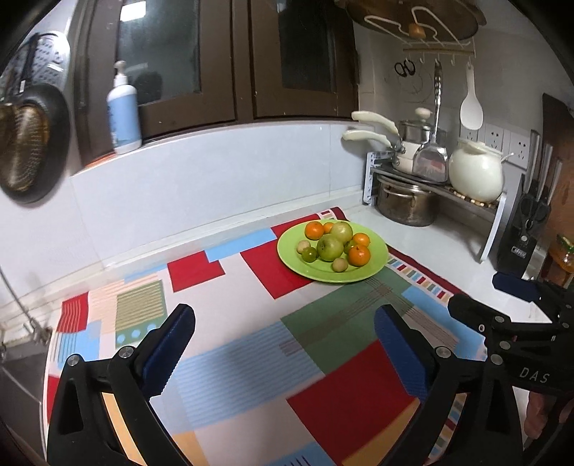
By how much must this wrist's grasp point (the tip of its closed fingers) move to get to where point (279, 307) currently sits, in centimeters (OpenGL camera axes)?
(-0.8, -6.3, -19.4)

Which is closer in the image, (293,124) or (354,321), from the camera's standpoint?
(354,321)

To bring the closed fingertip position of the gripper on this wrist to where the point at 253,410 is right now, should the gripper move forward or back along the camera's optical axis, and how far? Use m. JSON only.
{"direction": "forward", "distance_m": 0.058}

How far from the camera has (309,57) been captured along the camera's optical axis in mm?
435

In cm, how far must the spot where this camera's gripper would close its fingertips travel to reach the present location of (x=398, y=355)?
7.4

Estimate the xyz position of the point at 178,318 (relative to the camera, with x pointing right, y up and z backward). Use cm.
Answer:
(-5.0, -3.6, -9.1)

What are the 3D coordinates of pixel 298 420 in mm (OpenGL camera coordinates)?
(14, -188, -177)

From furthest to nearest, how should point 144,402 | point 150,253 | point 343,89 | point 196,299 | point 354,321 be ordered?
point 343,89 > point 150,253 > point 196,299 > point 354,321 > point 144,402

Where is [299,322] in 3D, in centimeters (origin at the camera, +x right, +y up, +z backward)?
(2.1, -11.2, -29.8)

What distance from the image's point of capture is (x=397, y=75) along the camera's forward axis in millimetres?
446

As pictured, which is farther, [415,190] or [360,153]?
[360,153]

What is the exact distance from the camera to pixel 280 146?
17.78 inches

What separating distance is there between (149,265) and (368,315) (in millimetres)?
418

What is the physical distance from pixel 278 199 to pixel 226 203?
12.7 centimetres

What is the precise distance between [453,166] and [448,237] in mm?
195

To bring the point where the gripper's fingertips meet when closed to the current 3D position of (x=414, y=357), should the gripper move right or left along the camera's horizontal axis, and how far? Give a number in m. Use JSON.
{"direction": "right", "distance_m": 0.049}

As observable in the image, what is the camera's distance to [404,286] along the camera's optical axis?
1.113 feet

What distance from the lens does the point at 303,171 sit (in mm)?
512

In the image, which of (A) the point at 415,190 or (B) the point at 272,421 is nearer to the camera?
(B) the point at 272,421

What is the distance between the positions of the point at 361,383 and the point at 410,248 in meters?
0.337

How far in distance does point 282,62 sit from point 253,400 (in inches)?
26.01

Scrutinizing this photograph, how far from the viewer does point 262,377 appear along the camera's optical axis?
226 millimetres

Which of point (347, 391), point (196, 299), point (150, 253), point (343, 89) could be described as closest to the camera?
point (347, 391)

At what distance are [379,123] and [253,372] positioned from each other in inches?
22.74

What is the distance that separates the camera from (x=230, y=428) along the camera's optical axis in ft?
0.549

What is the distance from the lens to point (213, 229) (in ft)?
1.482

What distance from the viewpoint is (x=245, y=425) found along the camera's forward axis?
172mm
